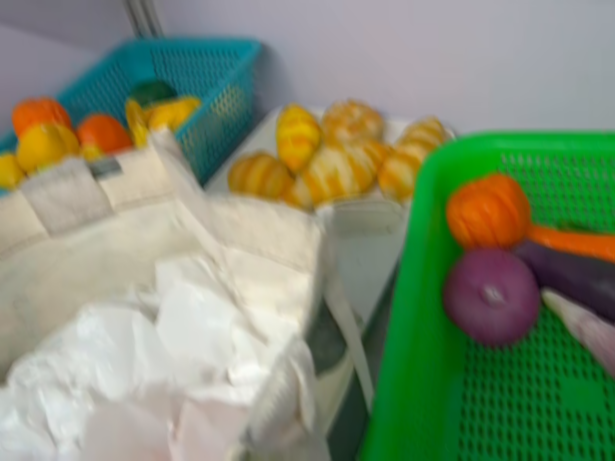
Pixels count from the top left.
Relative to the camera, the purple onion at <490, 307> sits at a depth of 0.418 meters.
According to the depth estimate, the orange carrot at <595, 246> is 0.457 meters from the camera.
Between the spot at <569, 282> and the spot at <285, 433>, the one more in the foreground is the spot at <285, 433>.
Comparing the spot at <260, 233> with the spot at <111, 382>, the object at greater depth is the spot at <111, 382>.
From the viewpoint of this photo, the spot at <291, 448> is 0.197 meters away.
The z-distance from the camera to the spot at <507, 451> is 0.390 meters.
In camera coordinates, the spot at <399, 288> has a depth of 0.390 meters.
